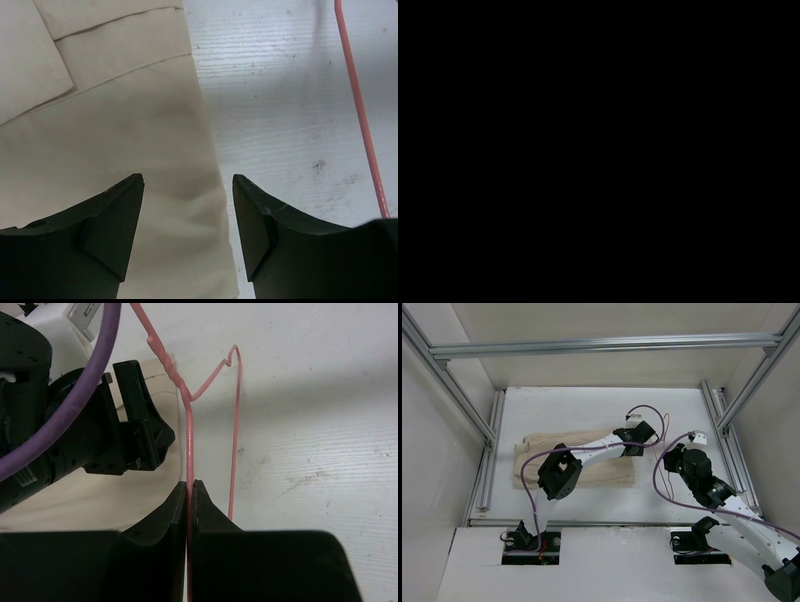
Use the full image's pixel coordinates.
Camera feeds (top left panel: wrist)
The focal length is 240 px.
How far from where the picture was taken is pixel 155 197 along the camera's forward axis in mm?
181

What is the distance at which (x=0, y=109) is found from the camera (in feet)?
0.514

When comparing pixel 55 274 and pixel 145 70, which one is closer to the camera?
pixel 55 274

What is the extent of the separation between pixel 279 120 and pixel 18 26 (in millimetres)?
184

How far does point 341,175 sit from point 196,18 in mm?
169

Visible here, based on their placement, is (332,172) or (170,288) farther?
(332,172)

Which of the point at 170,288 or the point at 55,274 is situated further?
the point at 170,288

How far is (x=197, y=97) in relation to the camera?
6.77 inches

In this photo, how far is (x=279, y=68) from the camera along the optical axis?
0.601ft

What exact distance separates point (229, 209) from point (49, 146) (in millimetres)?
146

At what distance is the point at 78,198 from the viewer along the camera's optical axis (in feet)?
0.596

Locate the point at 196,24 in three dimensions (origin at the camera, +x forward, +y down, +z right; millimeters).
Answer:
(176, -94, -3)

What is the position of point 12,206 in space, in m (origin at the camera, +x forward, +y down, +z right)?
(0.179, 0.040, -0.140)

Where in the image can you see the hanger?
(360, 112)

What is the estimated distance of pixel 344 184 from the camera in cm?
20.3

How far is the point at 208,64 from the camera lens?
18.2cm

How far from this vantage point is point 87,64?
153 millimetres

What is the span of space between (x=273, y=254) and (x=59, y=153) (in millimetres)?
160
